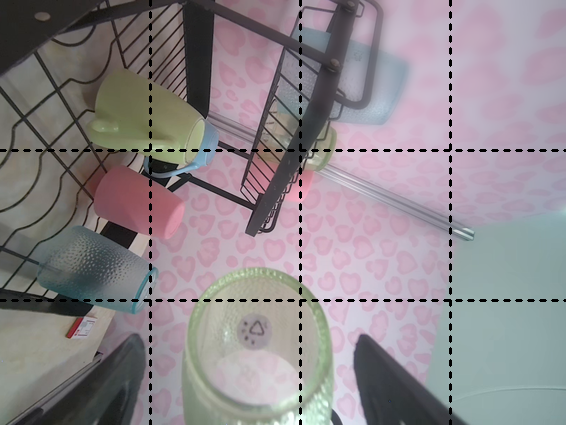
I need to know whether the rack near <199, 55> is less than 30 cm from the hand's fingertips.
Nope.

